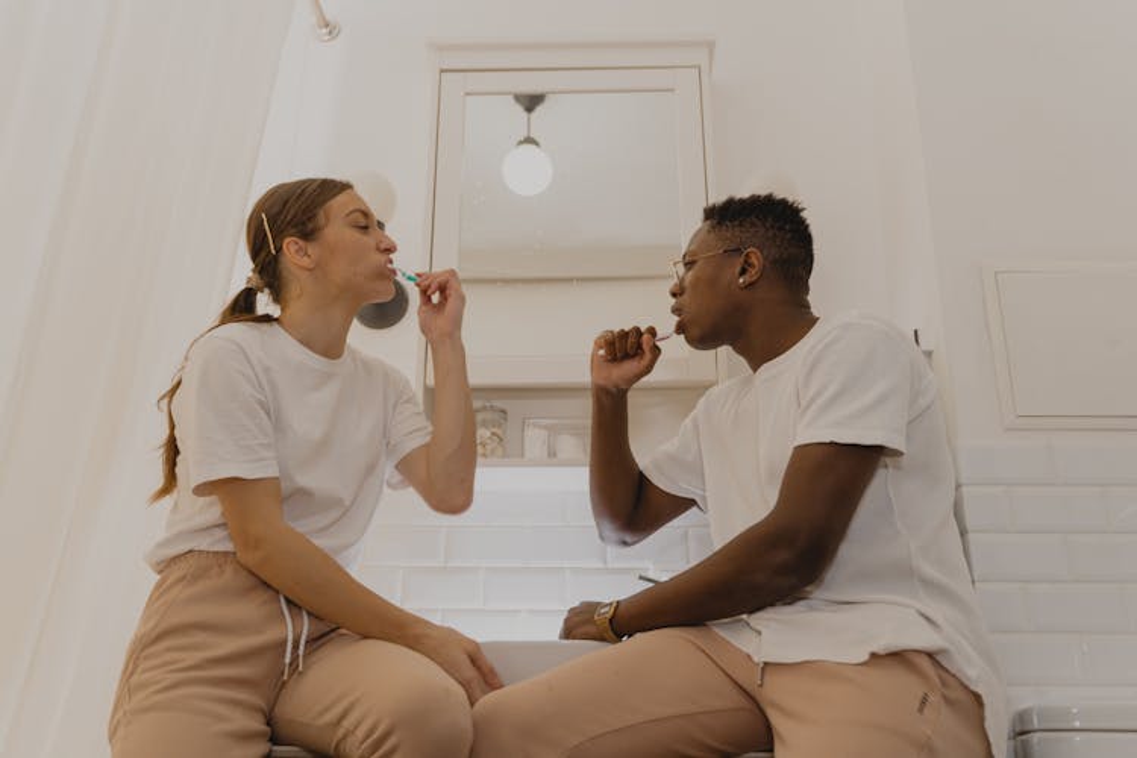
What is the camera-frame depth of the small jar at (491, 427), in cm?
178.0
